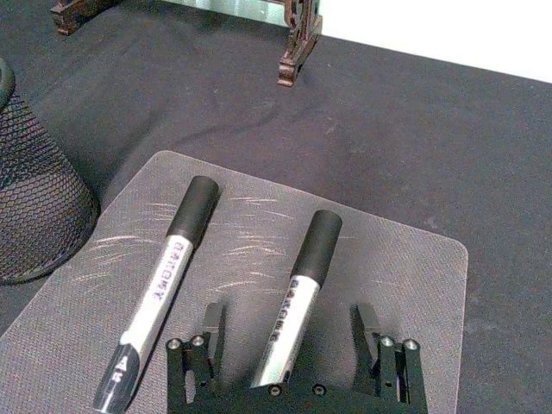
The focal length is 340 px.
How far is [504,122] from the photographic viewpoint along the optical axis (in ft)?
0.93

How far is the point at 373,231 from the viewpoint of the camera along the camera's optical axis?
0.22 m

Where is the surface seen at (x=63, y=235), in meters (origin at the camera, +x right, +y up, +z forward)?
(-0.123, -0.016, 0.197)

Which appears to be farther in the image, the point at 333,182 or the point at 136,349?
the point at 333,182

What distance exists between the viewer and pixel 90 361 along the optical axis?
175mm

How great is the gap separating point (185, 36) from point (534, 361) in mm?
396

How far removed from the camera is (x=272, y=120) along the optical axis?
0.28m

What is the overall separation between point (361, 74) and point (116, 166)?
234mm

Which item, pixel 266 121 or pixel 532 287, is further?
pixel 266 121

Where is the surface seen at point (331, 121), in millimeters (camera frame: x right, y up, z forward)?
(48, 72, 284)

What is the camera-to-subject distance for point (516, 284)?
0.20m

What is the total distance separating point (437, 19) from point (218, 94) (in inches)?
8.47

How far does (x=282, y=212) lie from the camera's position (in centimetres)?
22.9

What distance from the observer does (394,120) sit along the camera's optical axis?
11.20 inches

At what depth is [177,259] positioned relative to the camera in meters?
0.19

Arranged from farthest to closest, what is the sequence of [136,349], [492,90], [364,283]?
[492,90]
[364,283]
[136,349]

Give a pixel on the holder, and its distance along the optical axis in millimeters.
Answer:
[34, 216], 176 millimeters

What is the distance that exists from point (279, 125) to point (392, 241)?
131 mm
